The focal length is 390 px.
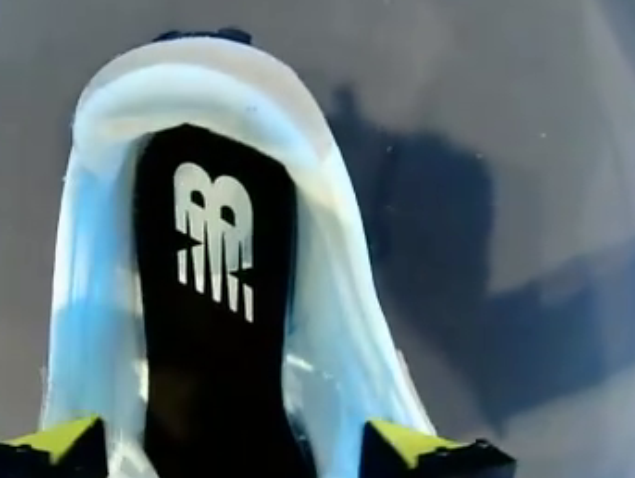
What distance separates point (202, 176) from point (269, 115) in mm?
66

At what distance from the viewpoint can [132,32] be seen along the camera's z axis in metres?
0.160

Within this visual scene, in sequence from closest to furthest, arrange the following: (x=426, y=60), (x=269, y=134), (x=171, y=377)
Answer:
(x=269, y=134)
(x=171, y=377)
(x=426, y=60)

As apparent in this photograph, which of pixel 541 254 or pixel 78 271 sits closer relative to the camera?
pixel 78 271

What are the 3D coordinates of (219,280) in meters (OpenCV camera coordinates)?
(-0.036, 0.015, 0.139)

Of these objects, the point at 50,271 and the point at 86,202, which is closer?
the point at 86,202

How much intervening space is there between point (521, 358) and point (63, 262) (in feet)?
0.828

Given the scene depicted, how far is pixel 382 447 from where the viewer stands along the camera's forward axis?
0.298 feet

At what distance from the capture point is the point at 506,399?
8.85 inches

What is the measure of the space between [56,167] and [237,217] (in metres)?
0.106

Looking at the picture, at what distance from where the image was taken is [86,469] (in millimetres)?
72

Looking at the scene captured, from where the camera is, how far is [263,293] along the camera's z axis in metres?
0.141

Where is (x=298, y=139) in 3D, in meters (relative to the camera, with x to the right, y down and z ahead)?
(-0.003, -0.021, 0.081)

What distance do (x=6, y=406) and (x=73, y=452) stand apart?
0.173m

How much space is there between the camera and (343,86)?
182mm

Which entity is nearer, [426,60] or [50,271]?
[50,271]

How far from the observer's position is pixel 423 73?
18.8 centimetres

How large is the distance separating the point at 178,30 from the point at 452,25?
5.75 inches

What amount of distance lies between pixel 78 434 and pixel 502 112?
9.45 inches

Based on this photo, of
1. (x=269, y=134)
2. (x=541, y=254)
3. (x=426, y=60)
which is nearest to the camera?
(x=269, y=134)

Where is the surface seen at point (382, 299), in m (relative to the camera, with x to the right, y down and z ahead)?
(0.034, 0.030, 0.198)

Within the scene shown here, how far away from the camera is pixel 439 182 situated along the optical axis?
0.196 m

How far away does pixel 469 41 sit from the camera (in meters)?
0.191
